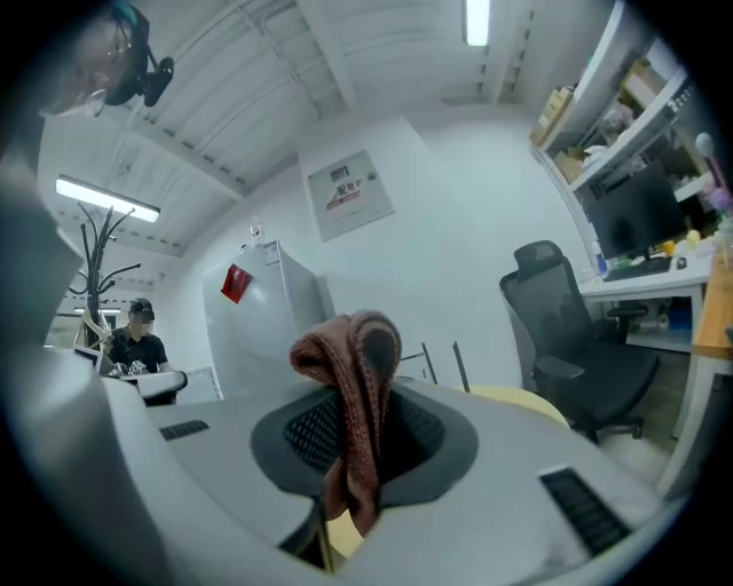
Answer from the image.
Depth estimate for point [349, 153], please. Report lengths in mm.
1054 mm
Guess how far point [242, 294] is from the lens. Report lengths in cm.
68.7 cm
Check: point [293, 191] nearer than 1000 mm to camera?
no
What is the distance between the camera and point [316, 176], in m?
1.096 m
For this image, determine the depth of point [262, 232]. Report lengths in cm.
77.9 cm
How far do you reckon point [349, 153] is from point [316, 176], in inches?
11.6 in
